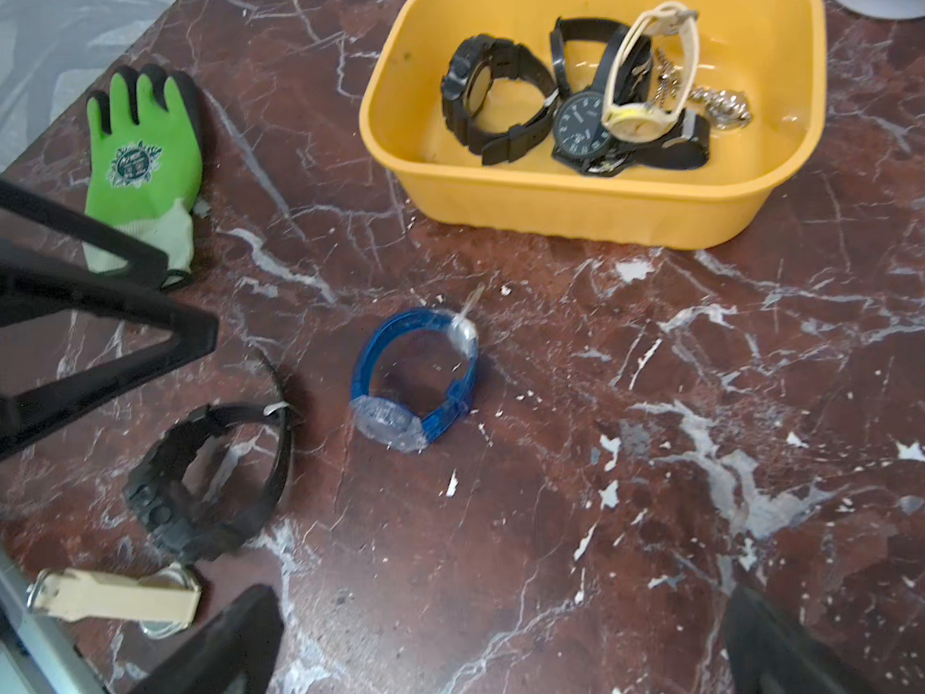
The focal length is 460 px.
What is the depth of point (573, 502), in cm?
23.7
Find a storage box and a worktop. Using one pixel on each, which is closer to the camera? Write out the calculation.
Storage box: pixel (567, 207), depth ≈ 25.2 cm
Worktop: pixel (851, 426), depth ≈ 22.8 cm
Comparison: 22.8 < 25.2
Closer: worktop
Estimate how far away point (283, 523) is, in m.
0.260
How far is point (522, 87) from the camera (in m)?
0.340
